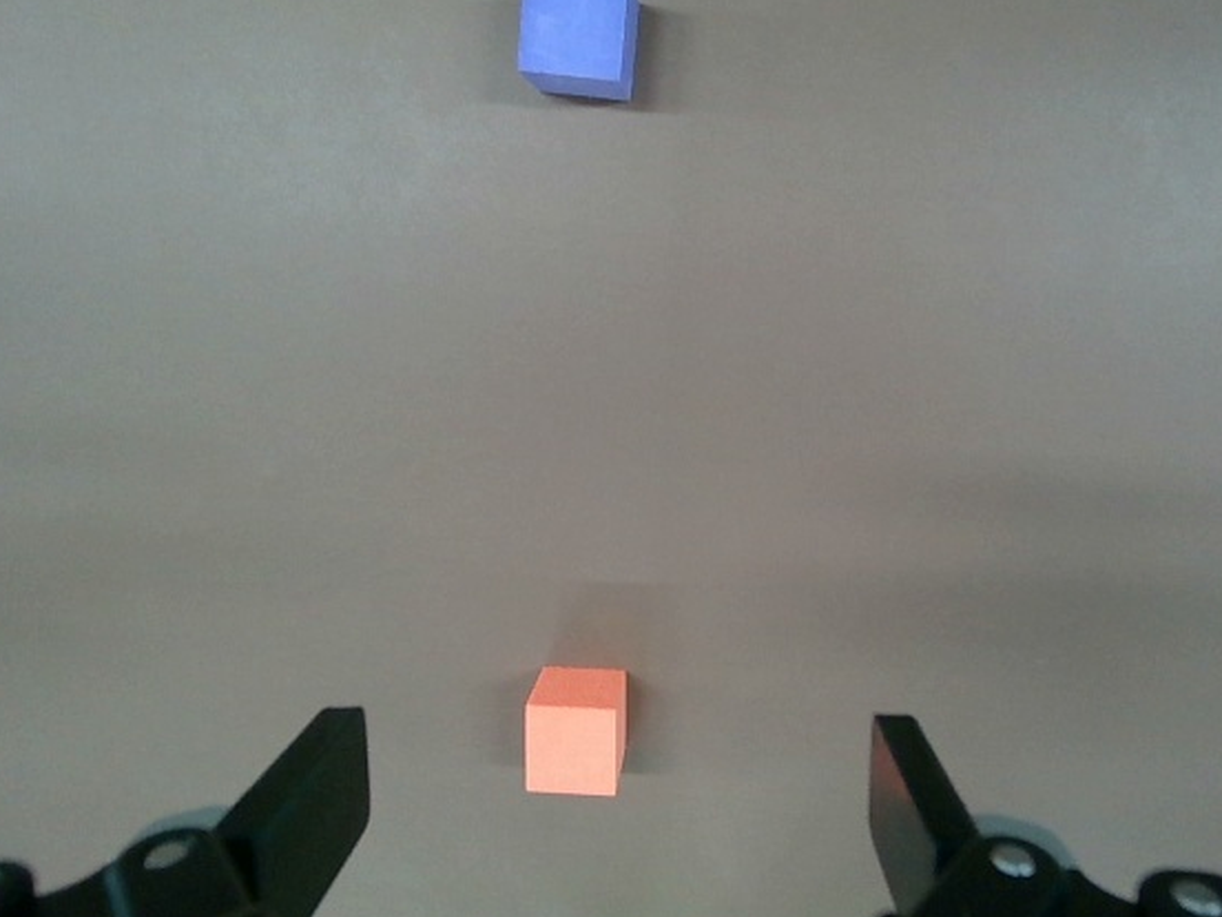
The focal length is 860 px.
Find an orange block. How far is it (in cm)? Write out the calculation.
Pixel: (576, 712)
Opposite edges: (575, 667), (575, 794)
Size in pixels = 794 − 667 = 127 px
Actual size ≈ 8.3 cm
Distance = focal length × actual size / size in pixels = 860 × 8.3 / 127 = 56.2 cm
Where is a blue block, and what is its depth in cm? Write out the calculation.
Pixel: (576, 9)
Opposite edges: (521, 26), (636, 36)
Size in pixels = √((636 − 521)² + (36 − 26)²) = 115 px
Actual size ≈ 6.6 cm
Distance = focal length × actual size / size in pixels = 860 × 6.6 / 115 = 49.4 cm
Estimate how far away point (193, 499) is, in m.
0.60
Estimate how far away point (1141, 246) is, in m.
0.55
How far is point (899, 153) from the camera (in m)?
0.55
